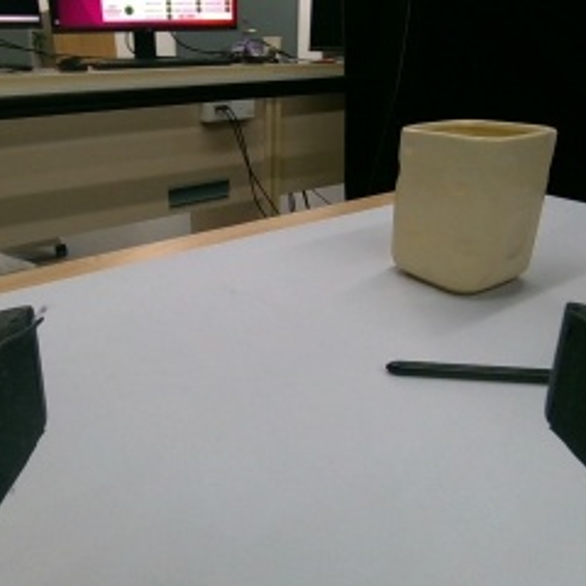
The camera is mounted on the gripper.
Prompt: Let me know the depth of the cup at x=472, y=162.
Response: Roughly 33.4 cm.

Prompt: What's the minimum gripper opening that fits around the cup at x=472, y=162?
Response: Roughly 9.7 cm.

